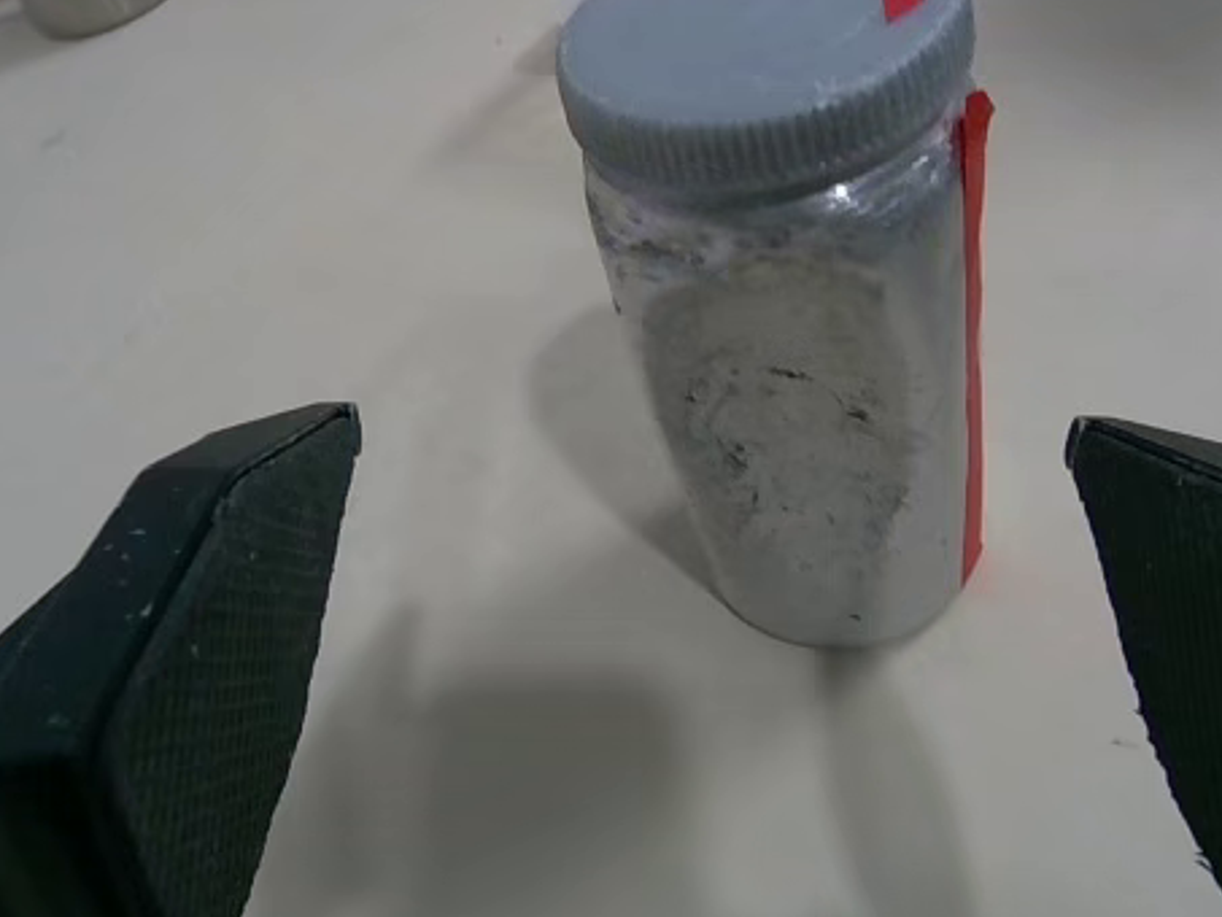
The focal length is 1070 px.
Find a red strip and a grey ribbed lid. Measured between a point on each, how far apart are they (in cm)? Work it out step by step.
Red strip: pixel (975, 128), depth ~ 13.0 cm
Grey ribbed lid: pixel (735, 68), depth ~ 11.8 cm
Offset in the image plane ~ 3.1 cm
Depth offset = 13.0 - 11.8 = 1.2 cm
Straight-line distance = sqrt(offset in the image plane**2 + depth offset**2) = sqrt(3.1**2 + 1.2**2) = 3.3 cm
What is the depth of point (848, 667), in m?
0.187
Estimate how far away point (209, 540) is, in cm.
7.1
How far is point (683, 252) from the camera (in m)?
0.125
